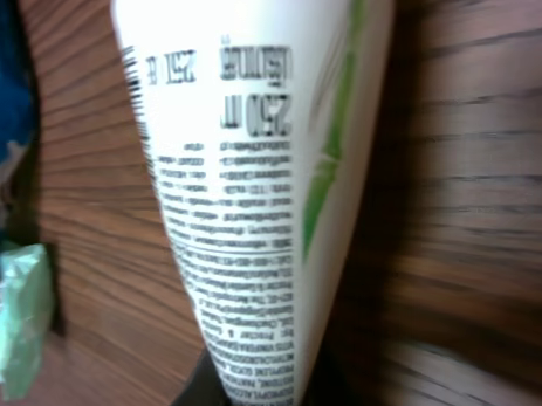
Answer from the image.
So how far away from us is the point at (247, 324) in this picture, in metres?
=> about 0.061m
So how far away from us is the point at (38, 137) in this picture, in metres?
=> about 0.197m
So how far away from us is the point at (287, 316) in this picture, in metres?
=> about 0.062m
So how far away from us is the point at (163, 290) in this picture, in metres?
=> about 0.156m
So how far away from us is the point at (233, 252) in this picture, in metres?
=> about 0.059m
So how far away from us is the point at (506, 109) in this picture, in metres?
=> about 0.074m
